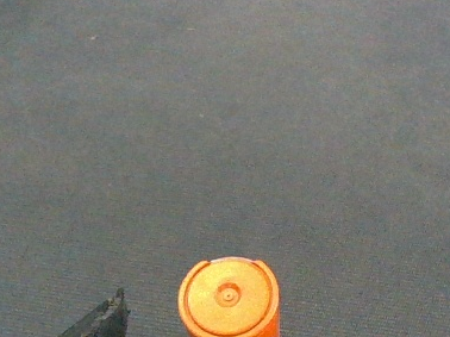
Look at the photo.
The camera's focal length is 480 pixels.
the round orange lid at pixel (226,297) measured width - 4.0 cm.
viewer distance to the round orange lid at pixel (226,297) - 21.9 cm.
